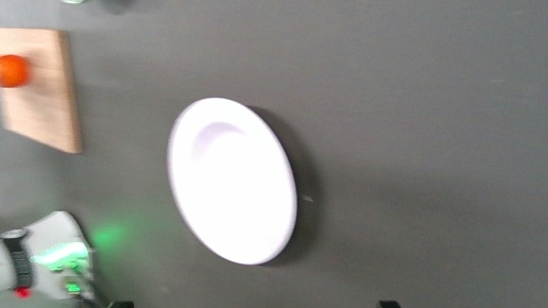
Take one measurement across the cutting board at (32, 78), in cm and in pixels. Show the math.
Real span ≈ 23.7 cm
Opposite edges: (26, 29), (42, 142)
Span in pixels = √((42 - 26)² + (142 - 29)²) = 114 px
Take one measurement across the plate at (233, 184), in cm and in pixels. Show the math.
Real span ≈ 21.7 cm
Opposite edges: (204, 98), (259, 264)
Span in pixels = √((259 - 204)² + (264 - 98)²) = 175 px
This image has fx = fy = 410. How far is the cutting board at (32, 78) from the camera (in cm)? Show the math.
Depth = focal length · real span / span in pixels = 410 · 23.7 / 114 = 85.2 cm
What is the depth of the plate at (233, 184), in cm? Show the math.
Depth = focal length · real span / span in pixels = 410 · 21.7 / 175 = 50.8 cm
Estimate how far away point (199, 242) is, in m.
0.65
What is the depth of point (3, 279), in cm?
80.5
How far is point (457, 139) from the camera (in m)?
0.36
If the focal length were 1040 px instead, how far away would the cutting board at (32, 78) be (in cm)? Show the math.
Depth = focal length · real span / span in pixels = 1040 · 23.7 / 114 = 216.2 cm
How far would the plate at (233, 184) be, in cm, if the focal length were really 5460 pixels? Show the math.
Depth = focal length · real span / span in pixels = 5460 · 21.7 / 175 = 677.0 cm
